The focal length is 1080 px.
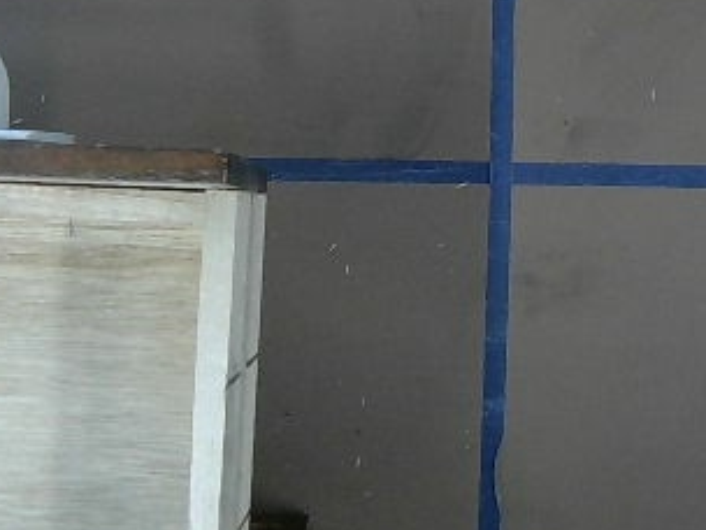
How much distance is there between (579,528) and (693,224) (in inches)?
5.75

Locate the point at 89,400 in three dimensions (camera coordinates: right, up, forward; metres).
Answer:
(-0.085, -0.044, 0.365)

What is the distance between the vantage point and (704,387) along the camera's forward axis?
475 millimetres

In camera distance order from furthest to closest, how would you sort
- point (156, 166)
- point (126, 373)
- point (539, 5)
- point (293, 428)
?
point (293, 428)
point (539, 5)
point (126, 373)
point (156, 166)

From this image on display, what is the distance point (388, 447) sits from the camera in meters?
0.49

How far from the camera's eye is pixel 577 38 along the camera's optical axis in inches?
17.92

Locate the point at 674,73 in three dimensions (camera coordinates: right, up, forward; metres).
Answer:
(0.140, 0.083, 0.455)

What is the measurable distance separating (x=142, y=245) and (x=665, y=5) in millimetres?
246

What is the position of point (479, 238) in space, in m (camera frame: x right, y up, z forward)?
(0.055, 0.012, 0.470)

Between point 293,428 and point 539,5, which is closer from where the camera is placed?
point 539,5

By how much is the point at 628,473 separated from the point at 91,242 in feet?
0.86

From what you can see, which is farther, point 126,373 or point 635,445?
point 635,445

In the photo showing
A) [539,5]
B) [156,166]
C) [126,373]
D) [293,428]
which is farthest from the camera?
[293,428]

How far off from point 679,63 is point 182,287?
0.24 metres

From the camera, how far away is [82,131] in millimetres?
474

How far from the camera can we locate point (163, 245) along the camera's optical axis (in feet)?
1.17

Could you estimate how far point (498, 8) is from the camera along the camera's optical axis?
45.5cm

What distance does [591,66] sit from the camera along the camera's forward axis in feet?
1.50

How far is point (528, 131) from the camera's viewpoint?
1.517 ft

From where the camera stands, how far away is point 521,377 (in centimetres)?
47.9

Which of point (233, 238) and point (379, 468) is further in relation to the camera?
point (379, 468)

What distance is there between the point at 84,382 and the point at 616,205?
0.23 meters

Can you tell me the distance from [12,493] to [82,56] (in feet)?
0.63
